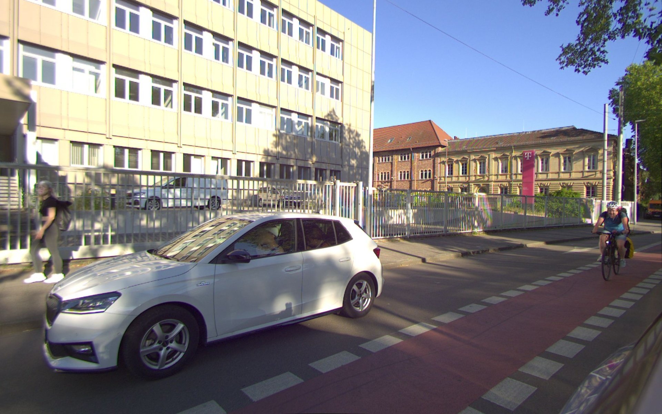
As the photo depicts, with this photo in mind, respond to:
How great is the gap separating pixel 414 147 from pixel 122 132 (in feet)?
170

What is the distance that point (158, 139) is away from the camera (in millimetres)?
25055

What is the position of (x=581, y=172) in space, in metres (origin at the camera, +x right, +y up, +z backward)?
(34.81, 4.03, -46.66)

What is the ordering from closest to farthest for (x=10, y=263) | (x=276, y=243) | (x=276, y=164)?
(x=276, y=243) < (x=10, y=263) < (x=276, y=164)

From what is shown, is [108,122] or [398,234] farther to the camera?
[108,122]

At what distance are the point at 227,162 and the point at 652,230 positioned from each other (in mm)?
31279

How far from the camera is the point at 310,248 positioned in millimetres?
4838

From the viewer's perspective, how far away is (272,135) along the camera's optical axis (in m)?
32.6

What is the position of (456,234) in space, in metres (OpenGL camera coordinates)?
(5.79, -1.33, -15.29)

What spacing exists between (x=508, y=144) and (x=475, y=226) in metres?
42.2

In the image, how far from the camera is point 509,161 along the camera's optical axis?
5330 centimetres

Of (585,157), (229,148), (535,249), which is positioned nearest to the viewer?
(535,249)

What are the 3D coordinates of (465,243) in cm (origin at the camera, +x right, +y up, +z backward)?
(517, -143, -1271)

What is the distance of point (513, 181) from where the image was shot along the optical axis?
2073 inches

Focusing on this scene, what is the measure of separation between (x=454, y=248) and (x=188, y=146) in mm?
22266

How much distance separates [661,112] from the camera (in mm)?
41663

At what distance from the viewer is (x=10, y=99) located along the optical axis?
40.1 feet

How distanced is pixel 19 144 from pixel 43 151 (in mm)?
2773

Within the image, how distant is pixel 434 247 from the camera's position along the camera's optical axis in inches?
446

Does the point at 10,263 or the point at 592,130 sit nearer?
the point at 10,263

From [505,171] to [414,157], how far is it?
1646 centimetres

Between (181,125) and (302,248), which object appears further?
(181,125)

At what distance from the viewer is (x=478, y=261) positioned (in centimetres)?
943
